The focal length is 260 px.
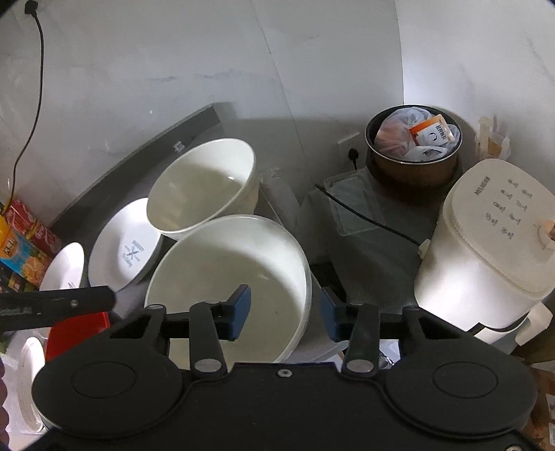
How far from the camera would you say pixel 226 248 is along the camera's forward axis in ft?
0.809

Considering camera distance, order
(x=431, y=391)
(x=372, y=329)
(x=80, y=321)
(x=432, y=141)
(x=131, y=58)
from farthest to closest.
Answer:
(x=432, y=141), (x=131, y=58), (x=80, y=321), (x=372, y=329), (x=431, y=391)

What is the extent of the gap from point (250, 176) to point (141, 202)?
238 millimetres

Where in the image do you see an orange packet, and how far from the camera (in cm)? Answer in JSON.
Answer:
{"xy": [432, 132], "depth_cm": 46.4}

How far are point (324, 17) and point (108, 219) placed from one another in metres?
0.648

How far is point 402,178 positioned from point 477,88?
12.29 inches

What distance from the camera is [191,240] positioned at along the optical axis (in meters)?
0.237

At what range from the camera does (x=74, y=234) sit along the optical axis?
18.61 inches

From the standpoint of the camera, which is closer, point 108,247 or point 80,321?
point 80,321

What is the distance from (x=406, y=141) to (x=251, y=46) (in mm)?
388

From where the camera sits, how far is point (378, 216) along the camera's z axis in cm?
54.8

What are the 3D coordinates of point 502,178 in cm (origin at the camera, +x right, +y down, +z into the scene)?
(30.1, -7.0, 25.7)

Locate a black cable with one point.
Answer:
(366, 218)

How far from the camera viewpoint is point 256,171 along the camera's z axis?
0.882 feet

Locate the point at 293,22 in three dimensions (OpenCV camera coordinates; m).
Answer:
(0.019, -0.444, 0.423)

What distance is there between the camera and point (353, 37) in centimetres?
49.3

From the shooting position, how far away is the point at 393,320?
8.4 cm

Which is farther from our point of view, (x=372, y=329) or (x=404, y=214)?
(x=404, y=214)

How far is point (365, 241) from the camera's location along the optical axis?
1.752 feet
